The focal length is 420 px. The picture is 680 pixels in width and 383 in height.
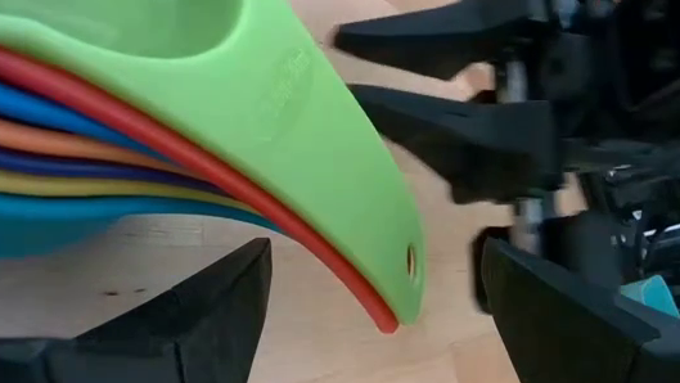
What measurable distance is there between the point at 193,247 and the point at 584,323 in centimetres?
10.8

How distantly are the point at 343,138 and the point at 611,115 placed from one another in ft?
0.437

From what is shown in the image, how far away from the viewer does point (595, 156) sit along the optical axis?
172mm

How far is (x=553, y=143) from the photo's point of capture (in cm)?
15.5

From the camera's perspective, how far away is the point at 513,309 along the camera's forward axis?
9.0cm

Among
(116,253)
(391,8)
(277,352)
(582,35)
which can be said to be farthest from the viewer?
(391,8)

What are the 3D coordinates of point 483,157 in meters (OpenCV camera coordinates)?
(0.055, -0.013, 0.161)

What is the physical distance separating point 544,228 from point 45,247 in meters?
0.164

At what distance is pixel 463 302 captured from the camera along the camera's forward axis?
24.4 cm

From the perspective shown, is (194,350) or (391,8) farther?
(391,8)

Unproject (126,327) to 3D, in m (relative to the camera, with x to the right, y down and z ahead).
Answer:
(-0.032, 0.020, 0.062)

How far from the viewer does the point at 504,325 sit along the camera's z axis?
9.4 cm

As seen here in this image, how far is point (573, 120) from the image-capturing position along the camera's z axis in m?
0.162

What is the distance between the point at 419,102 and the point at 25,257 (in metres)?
0.129

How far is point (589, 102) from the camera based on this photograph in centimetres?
16.0

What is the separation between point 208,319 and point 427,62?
144 mm

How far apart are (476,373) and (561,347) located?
174mm

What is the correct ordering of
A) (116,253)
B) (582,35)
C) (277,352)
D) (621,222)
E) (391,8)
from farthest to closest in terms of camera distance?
(621,222) → (391,8) → (582,35) → (277,352) → (116,253)

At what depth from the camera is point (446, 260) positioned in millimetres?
245

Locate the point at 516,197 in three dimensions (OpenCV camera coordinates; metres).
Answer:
(0.072, 0.002, 0.170)

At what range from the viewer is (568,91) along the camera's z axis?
16.3 cm

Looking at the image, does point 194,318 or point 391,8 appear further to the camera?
point 391,8

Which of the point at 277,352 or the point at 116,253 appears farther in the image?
the point at 277,352
